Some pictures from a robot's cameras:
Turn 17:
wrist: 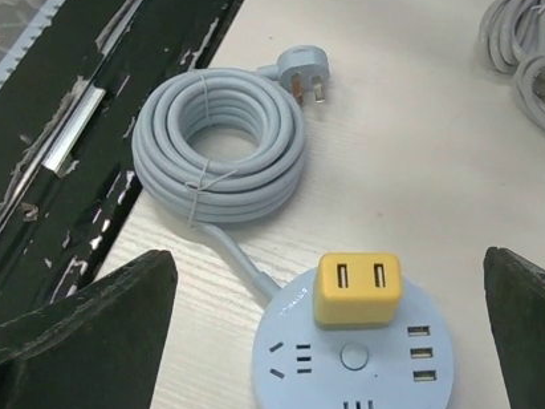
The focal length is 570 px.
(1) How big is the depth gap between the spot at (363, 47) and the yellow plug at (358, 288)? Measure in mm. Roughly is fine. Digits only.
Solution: 166
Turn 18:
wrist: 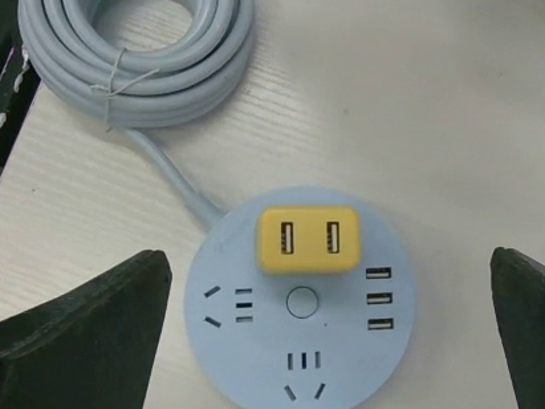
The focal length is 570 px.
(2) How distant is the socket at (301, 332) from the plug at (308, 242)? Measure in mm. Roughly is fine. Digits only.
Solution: 61
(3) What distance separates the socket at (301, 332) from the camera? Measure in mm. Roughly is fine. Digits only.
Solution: 265
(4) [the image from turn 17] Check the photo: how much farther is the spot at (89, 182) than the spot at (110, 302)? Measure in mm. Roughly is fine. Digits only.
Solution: 270
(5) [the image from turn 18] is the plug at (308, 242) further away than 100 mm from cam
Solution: yes
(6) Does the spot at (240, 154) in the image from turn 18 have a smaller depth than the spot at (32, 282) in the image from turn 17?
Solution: yes
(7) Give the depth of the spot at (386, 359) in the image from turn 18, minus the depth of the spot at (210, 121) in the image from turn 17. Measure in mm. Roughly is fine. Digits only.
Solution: -127
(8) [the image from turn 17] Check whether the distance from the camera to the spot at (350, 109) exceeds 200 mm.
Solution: yes
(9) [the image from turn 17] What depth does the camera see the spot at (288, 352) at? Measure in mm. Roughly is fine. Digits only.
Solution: 303
